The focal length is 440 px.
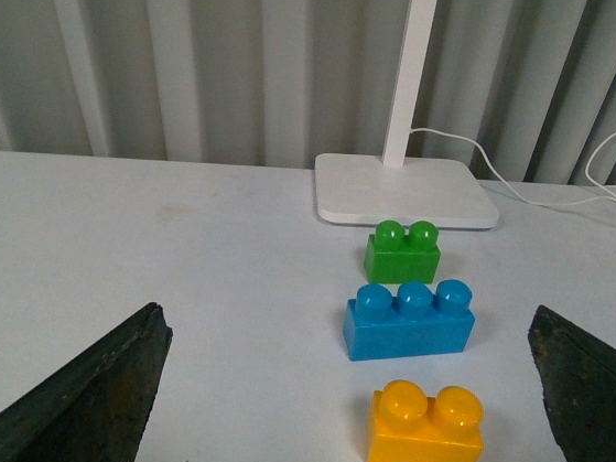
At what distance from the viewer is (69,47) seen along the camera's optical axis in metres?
0.603

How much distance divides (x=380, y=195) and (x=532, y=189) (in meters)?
0.256

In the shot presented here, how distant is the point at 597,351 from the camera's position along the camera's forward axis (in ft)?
0.276

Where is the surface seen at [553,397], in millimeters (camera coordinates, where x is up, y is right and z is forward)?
(-35, 51, 91)

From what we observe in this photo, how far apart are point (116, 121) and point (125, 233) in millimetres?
265

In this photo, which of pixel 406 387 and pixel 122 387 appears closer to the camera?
pixel 122 387

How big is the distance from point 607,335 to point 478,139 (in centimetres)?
36.2

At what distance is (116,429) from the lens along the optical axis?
0.078m

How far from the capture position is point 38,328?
368 mm

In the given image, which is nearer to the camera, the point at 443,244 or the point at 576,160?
the point at 443,244

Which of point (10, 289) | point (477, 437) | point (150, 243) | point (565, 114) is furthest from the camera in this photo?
point (565, 114)

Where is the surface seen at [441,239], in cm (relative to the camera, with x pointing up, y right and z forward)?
(-1.0, 15.5, 51.3)

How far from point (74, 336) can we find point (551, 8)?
64.9 cm

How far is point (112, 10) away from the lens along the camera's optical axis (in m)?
0.603

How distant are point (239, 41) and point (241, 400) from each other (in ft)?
1.621

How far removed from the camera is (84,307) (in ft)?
1.288

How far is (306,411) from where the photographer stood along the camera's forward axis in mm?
310

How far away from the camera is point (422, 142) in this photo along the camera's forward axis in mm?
674

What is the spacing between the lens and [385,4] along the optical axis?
57.9 centimetres

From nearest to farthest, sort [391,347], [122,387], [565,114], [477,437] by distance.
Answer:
[122,387], [477,437], [391,347], [565,114]

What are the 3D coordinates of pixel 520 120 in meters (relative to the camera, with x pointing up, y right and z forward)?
(0.158, 0.305, 0.634)

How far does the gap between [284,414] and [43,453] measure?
267 mm
